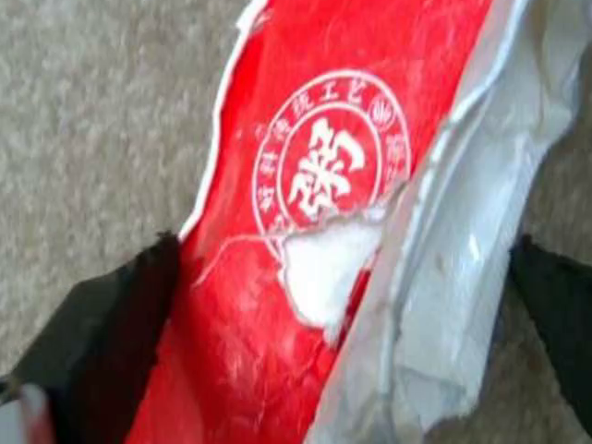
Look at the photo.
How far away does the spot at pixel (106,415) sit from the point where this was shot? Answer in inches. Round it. ~4 in
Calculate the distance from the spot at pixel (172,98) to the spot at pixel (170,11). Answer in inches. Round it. ~1 in
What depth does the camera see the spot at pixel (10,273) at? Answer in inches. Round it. ~6 in
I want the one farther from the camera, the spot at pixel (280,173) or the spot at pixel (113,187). the spot at pixel (113,187)
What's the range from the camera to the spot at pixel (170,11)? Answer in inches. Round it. ~6 in
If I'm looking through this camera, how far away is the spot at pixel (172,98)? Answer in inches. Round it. ~6 in
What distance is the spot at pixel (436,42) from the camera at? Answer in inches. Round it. ~4 in
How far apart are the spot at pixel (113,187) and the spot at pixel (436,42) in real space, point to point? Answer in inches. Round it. ~4 in
